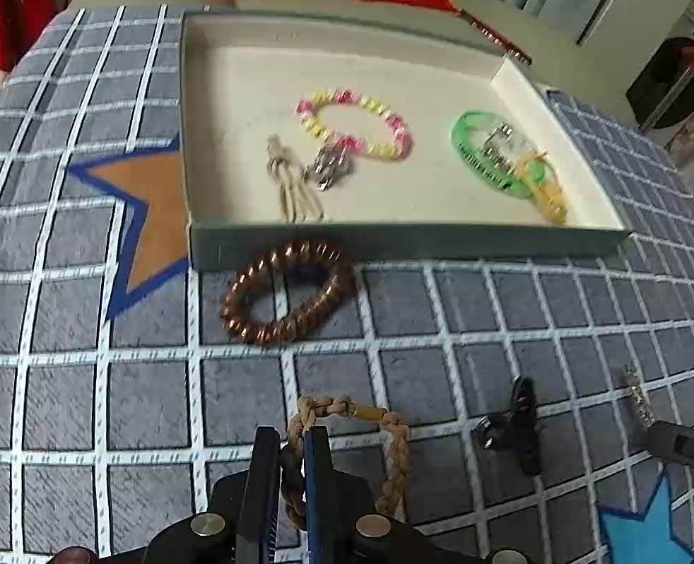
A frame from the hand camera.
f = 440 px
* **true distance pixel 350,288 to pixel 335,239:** 29 mm
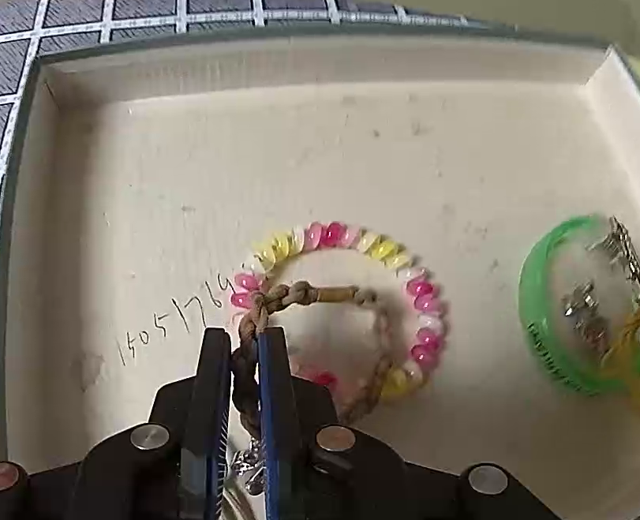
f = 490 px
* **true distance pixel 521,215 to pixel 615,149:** 92 mm
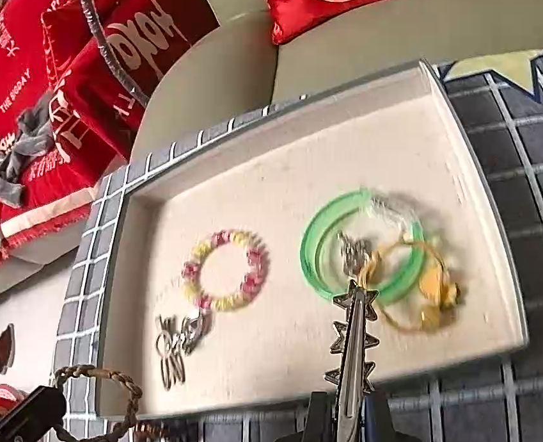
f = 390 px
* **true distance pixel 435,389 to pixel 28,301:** 2119 mm
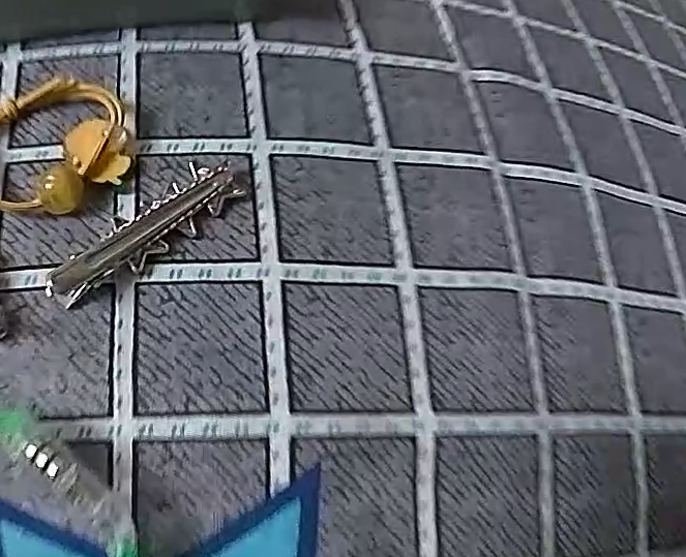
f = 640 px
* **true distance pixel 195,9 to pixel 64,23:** 44 mm
